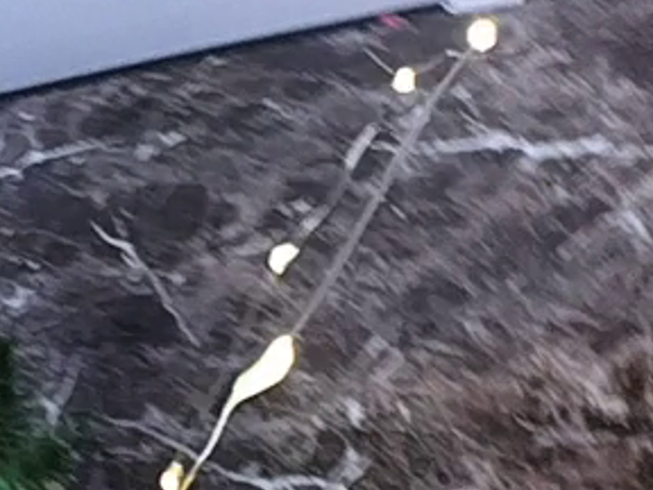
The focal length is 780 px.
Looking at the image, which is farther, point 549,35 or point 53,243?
point 53,243

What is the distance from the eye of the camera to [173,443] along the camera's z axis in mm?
510

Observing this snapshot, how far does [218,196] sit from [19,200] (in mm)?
225

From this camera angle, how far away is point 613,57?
52.9 centimetres

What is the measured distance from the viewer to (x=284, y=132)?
614 mm

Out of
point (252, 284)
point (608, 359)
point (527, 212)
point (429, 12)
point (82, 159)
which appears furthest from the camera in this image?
point (82, 159)

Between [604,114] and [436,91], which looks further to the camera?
[436,91]

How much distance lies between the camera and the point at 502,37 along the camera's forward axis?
57.6cm

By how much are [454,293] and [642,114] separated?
0.177 meters

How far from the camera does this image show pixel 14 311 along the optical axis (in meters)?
0.625

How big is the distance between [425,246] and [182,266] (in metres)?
0.188

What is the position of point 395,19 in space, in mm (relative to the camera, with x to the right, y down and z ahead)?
(61, -185, 628)

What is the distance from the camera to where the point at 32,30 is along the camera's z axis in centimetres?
72.9

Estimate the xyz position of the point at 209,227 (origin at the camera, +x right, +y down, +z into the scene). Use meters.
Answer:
(-0.090, -0.013, 0.592)

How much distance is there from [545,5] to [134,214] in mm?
372

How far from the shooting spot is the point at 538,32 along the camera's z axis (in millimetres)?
565

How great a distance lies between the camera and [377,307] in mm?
508
